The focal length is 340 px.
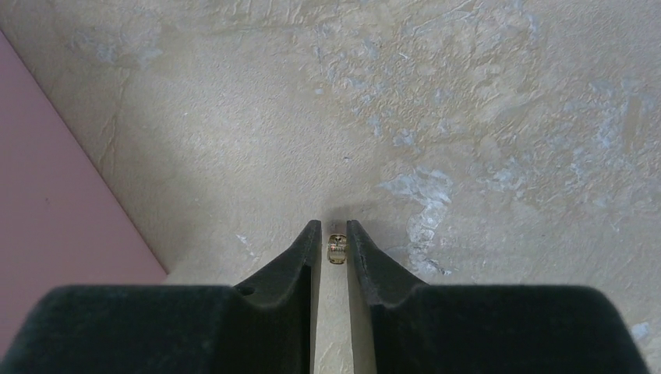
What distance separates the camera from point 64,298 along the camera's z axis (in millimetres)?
34

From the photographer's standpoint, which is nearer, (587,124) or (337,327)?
(587,124)

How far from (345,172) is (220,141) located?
5.9 cm

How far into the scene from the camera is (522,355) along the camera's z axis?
0.030 metres

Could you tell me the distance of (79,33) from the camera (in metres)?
0.149

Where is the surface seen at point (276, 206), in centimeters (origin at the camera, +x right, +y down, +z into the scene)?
(-2.8, 0.6, 16.0)

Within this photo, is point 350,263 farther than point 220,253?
No

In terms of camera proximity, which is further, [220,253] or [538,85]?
[220,253]

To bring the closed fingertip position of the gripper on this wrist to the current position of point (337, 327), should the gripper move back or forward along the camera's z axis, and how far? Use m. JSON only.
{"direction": "forward", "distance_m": 0.022}

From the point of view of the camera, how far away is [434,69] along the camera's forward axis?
0.461ft

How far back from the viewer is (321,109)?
148mm

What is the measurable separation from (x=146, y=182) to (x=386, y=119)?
0.118 meters

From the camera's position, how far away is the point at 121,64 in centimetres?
15.1

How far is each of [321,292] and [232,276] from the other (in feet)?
0.149

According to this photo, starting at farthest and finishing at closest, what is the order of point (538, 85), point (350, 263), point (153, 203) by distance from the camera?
point (153, 203), point (538, 85), point (350, 263)

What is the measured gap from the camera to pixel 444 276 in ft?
0.527

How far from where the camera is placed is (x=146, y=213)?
0.166 m

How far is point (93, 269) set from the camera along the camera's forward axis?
5.35 inches

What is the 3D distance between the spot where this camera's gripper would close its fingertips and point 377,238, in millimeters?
24

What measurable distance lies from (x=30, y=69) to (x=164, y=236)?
0.097 metres

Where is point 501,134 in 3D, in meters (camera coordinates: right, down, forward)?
(0.070, -0.025, 0.144)

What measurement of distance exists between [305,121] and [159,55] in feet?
0.233

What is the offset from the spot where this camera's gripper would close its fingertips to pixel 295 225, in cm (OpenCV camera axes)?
(-1.8, 0.0, 1.1)

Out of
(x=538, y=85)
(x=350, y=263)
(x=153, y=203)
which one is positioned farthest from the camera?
(x=153, y=203)

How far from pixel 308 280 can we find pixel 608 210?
0.464ft

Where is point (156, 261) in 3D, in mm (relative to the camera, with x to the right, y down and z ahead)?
(-91, 35, 170)

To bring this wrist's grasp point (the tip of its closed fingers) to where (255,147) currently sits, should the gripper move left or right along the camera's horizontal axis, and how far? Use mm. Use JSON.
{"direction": "left", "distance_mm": 35}
